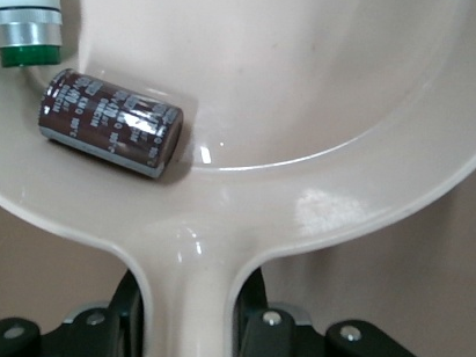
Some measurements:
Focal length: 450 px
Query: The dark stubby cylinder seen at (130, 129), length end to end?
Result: 0.059 m
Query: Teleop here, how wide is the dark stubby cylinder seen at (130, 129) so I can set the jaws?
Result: 0.031 m
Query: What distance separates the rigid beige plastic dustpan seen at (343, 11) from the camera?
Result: 0.188 m
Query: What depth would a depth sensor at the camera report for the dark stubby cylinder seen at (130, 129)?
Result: 0.185 m
